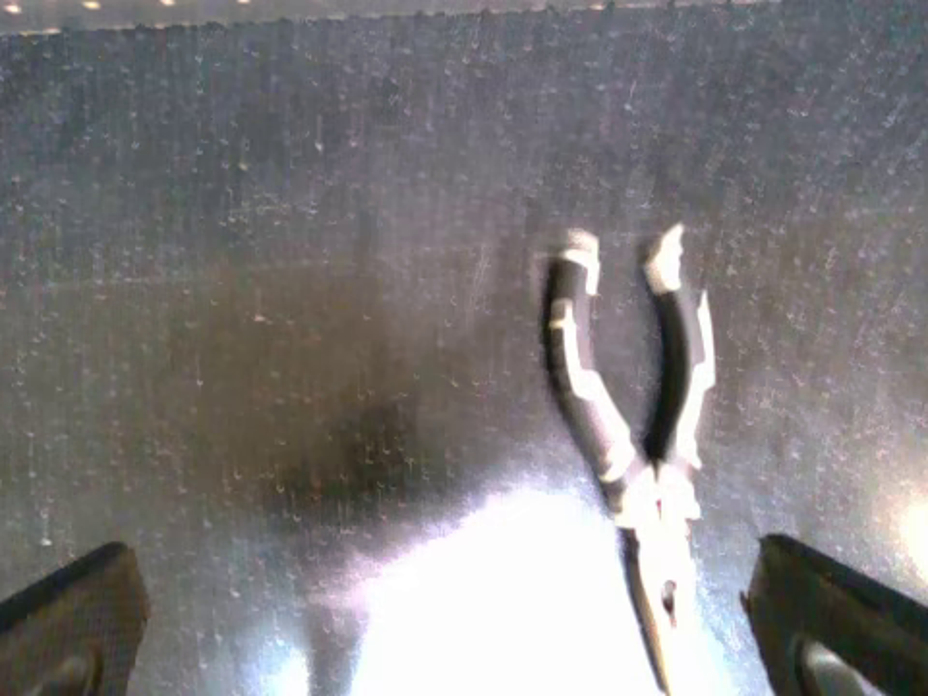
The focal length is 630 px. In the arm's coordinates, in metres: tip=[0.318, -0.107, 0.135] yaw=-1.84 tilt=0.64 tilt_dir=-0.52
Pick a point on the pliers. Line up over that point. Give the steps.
Pliers: at (629, 445)
Going straight down, the gripper lands at: (387, 504)
Gap right in the image ~ 0.087 m
Gap up in the image ~ 0.022 m
Image right, in the arm's axes = (cos(yaw), sin(yaw)) = (cos(-1.84), sin(-1.84)) = (-0.266, -0.964)
Image up, in the arm's axes = (-sin(yaw), cos(yaw)) = (0.964, -0.266)
Move = gap right * image right + gap up * image up = 0.087 * (-0.266, -0.964) + 0.022 * (0.964, -0.266) = (-0.002, -0.090) m
Goal = tip + move = (0.318, -0.107) + (-0.002, -0.090) = (0.316, -0.197) m
Length of the move = sqrt((-0.002)**2 + (-0.090)**2) = 0.090 m
Lined up to begin with (within 0.02 m)? 0.090 >= 0.02, so no
